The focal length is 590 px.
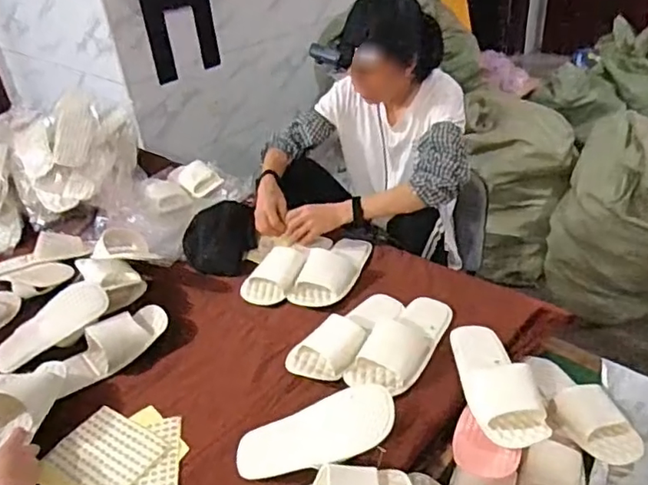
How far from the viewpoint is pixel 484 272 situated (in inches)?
95.15

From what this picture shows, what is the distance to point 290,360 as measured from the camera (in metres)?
1.047

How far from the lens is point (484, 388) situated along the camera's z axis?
0.954 metres

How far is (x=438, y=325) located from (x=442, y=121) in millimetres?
510

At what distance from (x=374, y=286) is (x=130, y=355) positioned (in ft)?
1.655

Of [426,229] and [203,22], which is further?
[203,22]

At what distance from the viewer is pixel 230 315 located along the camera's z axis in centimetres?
121.2

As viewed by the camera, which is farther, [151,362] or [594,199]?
[594,199]

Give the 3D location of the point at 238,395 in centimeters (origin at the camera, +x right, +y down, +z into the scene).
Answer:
(-14.9, 26.7, 101.2)

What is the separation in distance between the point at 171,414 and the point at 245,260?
44.6cm

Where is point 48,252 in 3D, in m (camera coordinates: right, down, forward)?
(-0.644, 0.025, 1.385)

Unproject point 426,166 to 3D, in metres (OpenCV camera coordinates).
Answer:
(0.230, -0.168, 1.326)

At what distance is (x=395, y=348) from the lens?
1.013m

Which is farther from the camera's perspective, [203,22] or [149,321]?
[203,22]

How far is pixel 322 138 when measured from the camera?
1.592 meters

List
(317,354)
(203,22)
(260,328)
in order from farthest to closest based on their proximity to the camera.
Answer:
(203,22) > (260,328) > (317,354)

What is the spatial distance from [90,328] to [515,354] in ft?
2.677

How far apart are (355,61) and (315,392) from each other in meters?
0.814

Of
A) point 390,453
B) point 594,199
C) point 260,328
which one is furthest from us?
point 594,199

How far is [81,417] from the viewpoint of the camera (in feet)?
3.251

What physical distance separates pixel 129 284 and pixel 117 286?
0.032 m

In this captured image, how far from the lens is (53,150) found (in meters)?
1.542

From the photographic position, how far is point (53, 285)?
1265 millimetres
